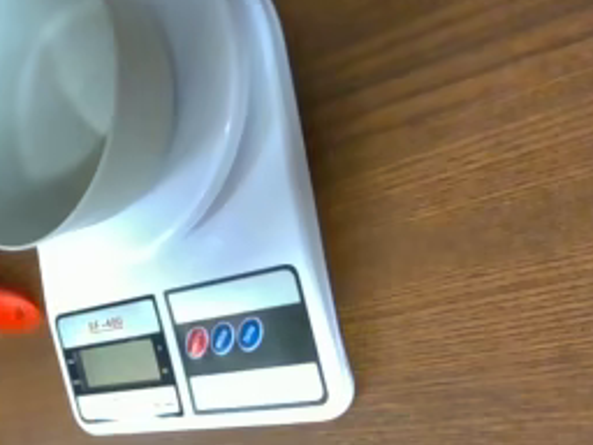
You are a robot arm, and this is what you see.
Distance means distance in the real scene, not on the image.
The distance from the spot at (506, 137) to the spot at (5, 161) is 209 millimetres.
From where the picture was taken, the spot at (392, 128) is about 296 millimetres away.
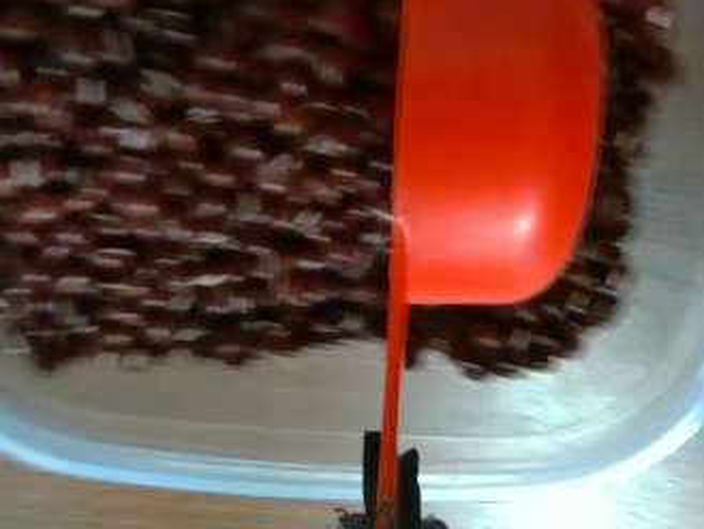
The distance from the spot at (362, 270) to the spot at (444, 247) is 45 millimetres.
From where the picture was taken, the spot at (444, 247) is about 105 millimetres away.
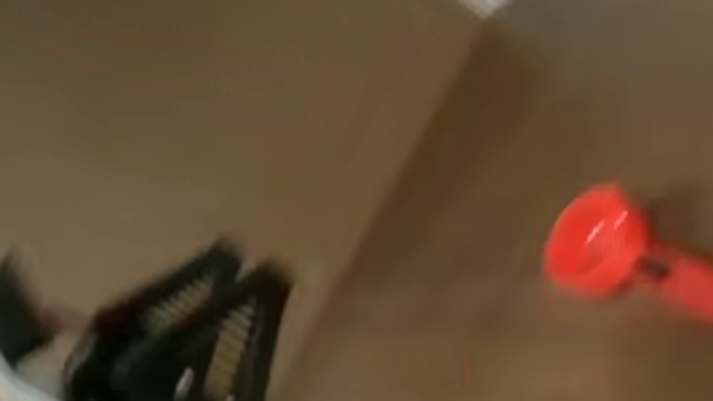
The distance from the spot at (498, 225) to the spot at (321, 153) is 429 millimetres.
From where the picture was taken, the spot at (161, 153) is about 1019 millimetres away.
